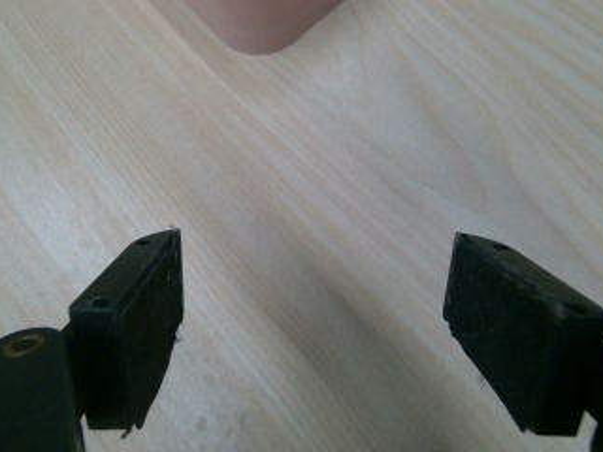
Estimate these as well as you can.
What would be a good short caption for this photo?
Open gripper above a wooden surface
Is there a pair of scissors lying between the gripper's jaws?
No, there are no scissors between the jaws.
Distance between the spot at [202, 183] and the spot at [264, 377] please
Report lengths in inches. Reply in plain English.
The direct distance between the spot at [202, 183] and the spot at [264, 377] works out to 2.9 in.
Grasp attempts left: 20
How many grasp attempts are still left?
There are 20 grasp attempts left.
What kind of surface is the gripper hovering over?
It is over a pale surface with a wood grain pattern.
